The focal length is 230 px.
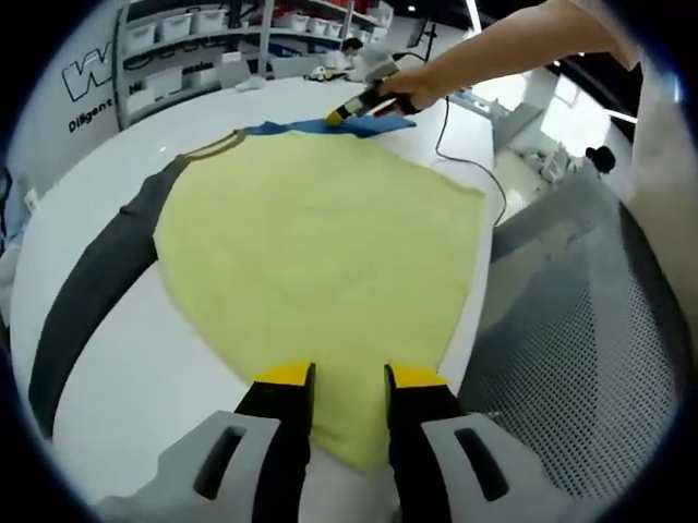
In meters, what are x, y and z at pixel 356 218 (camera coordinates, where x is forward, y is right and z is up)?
(0.232, 0.003, 0.043)

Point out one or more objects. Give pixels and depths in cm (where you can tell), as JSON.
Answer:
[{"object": "black cable", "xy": [466, 161]}, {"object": "blue sleeve", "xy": [366, 125], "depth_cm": 44.5}, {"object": "white table", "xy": [142, 360]}, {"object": "dark grey sleeve", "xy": [93, 289]}]

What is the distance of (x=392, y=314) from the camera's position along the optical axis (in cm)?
16.9

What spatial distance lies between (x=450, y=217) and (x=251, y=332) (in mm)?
248

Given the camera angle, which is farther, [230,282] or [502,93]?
[502,93]

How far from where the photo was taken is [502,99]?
11.117 feet

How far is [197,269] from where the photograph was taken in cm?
16.2

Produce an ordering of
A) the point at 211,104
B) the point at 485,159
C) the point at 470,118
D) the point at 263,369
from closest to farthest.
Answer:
the point at 263,369 → the point at 485,159 → the point at 211,104 → the point at 470,118

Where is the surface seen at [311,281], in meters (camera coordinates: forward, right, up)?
(0.176, -0.032, -0.016)

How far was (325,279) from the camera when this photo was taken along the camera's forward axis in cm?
18.0

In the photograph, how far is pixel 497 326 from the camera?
0.177 m

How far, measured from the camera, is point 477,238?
0.249 metres

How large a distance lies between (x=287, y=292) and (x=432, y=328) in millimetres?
113

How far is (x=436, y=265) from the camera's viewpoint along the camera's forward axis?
0.684 ft

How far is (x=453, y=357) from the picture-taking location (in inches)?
6.05

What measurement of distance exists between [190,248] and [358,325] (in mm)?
162

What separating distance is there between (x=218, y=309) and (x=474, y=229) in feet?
0.934

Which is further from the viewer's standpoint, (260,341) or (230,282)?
(230,282)
